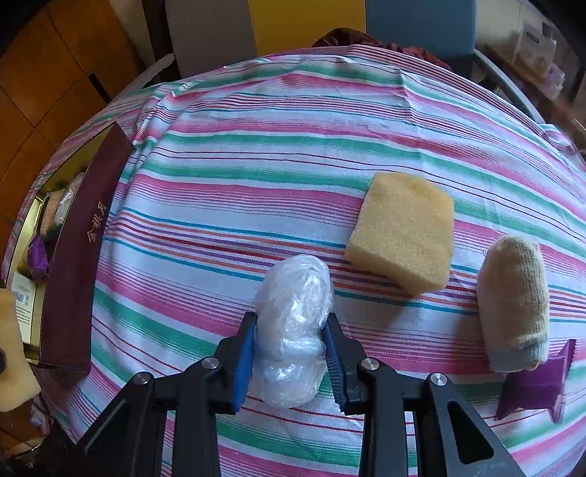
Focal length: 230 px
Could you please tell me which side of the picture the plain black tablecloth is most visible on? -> The tablecloth isn't plain black; it has colourful stripes.
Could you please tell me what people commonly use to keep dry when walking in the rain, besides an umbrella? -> A raincoat
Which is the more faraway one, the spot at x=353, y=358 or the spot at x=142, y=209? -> The spot at x=142, y=209.
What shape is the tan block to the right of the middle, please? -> Roughly a hexagon
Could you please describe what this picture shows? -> A black robotic gripper is holding a white plastic-wrapped item above a table with a colourful striped cloth, with sponge-like objects, a purple-wrapped item and a dark box around it.
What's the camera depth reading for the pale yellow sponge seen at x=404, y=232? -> 10.9 centimeters.
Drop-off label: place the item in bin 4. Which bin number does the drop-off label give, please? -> The label gives bin 4.
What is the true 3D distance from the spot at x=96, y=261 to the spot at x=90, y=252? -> 1.1 centimeters.
